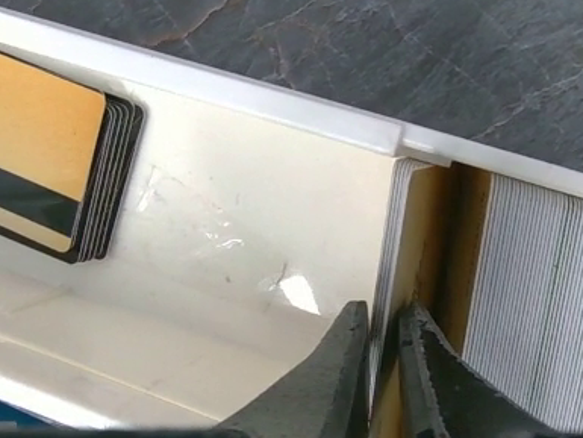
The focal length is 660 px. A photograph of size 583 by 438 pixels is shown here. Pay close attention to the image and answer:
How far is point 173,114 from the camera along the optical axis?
220 mm

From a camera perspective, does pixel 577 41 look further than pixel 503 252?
Yes

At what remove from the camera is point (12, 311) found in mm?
216

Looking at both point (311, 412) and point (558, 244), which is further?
point (558, 244)

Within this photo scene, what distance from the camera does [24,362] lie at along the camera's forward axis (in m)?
0.190

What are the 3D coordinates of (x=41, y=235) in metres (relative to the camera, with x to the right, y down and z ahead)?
(-0.081, 0.006, 0.231)

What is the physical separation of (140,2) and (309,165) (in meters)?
0.077

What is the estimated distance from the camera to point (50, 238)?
0.230 meters

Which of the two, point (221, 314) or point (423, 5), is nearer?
point (423, 5)

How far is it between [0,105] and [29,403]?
103 mm

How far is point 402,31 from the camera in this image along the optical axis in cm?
19.4

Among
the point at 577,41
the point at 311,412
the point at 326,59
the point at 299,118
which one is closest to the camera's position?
the point at 311,412

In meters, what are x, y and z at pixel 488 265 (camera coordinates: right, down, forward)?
(0.047, 0.011, 0.150)

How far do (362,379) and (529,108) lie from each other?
112mm

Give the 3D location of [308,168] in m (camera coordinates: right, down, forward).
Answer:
(0.006, -0.016, 0.207)

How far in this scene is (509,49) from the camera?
18.4cm

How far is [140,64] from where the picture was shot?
0.489 ft

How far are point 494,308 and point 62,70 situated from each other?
159 mm

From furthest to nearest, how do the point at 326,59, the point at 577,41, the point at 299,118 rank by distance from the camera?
the point at 326,59 > the point at 577,41 > the point at 299,118

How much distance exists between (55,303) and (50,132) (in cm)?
5.6

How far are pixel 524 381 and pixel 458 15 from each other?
106mm

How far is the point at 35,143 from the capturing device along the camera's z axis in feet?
0.750

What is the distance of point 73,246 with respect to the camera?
22.8 centimetres
